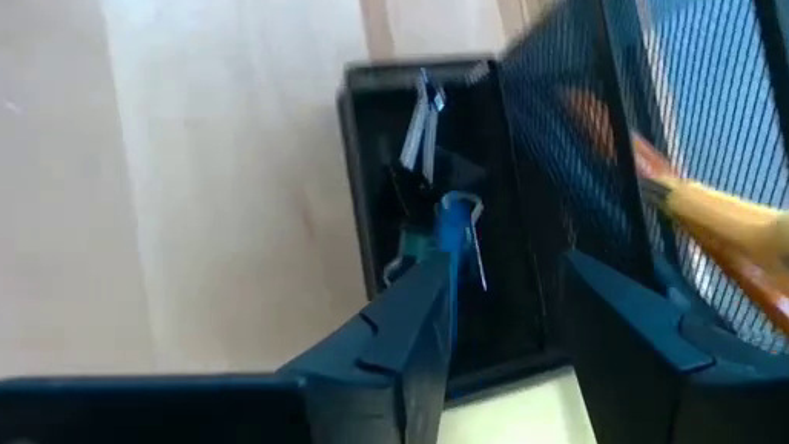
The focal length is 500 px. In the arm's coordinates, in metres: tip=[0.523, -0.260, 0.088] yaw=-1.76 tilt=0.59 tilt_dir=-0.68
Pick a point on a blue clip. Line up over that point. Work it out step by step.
Blue clip: pixel (458, 212)
Where the gripper would land: (426, 266)
Offset right in the image ~ 0.006 m
Offset up in the image ~ 0.018 m
Image right, in the arm's axes = (cos(yaw), sin(yaw)) = (cos(-1.76), sin(-1.76)) = (-0.188, -0.982)
Image up, in the arm's axes = (-sin(yaw), cos(yaw)) = (0.982, -0.188)
Move = offset right * image right + offset up * image up = 0.006 * (-0.188, -0.982) + 0.018 * (0.982, -0.188) = (0.017, -0.009) m
Goal = tip + move = (0.523, -0.260) + (0.017, -0.009) = (0.540, -0.269) m
Distance to move = sqrt(0.017**2 + (-0.009)**2) = 0.019 m
Lined up to begin with (within 0.02 m)? 0.019 < 0.02, so yes
